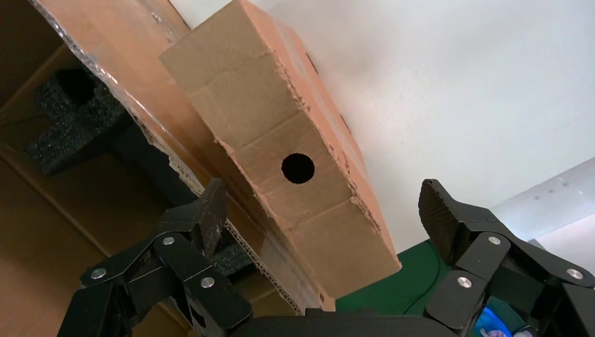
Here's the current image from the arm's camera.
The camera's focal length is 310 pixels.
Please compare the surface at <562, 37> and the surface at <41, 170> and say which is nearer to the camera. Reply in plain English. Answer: In this photo, of the surface at <562, 37> and the surface at <41, 170>, the one closer to the camera is the surface at <562, 37>.
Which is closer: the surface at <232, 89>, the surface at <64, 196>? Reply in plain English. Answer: Checking the surface at <232, 89> against the surface at <64, 196>, the one with less depth is the surface at <232, 89>.
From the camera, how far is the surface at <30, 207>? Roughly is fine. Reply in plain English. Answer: The depth of the surface at <30, 207> is 0.39 m.
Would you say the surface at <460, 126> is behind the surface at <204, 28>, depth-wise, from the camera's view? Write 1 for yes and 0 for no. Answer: 1
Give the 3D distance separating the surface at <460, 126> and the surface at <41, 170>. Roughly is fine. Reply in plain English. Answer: The distance from the surface at <460, 126> to the surface at <41, 170> is 0.57 m.
